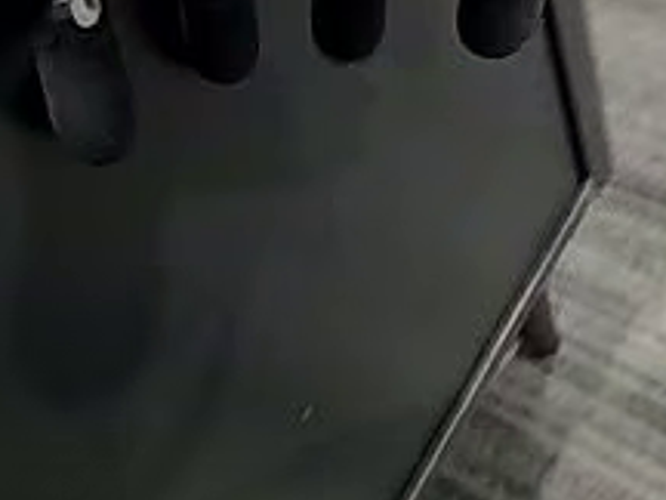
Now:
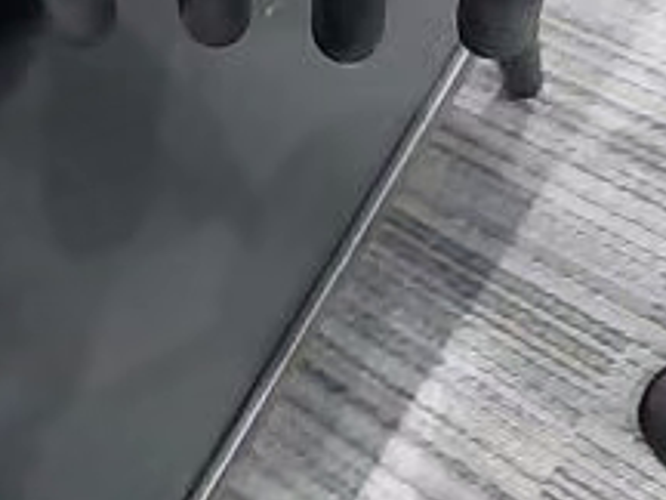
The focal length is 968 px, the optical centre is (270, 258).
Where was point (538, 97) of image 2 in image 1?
[555, 356]
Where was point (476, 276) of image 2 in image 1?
out of view
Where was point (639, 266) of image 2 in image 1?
out of view
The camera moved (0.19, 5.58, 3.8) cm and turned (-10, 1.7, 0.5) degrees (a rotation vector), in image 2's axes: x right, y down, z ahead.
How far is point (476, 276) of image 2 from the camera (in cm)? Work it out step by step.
Same point in image 1: out of view, so can't triangulate
Depth by eye ≈ 61.3 cm
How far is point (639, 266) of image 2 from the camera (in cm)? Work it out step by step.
Same point in image 1: out of view, so can't triangulate
Depth by eye ≈ 58.0 cm
